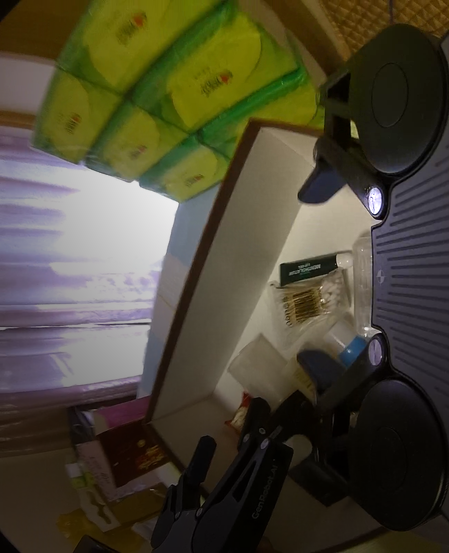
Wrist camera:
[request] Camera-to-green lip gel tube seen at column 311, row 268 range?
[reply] 23.6 centimeters.
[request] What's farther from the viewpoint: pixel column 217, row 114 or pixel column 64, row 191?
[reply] Pixel column 64, row 191.
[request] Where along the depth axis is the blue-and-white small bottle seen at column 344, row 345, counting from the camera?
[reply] 20.3 centimeters.
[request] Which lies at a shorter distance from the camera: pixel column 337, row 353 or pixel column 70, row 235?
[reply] Pixel column 337, row 353.
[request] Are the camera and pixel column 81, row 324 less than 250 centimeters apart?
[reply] Yes.
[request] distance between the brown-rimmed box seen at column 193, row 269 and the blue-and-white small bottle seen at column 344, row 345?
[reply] 14.0 centimeters.
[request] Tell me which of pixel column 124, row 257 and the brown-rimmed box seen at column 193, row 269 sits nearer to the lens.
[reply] The brown-rimmed box seen at column 193, row 269.
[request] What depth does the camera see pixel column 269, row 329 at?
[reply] 27.9 centimeters.
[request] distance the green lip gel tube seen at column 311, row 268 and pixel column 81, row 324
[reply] 116.2 centimeters.
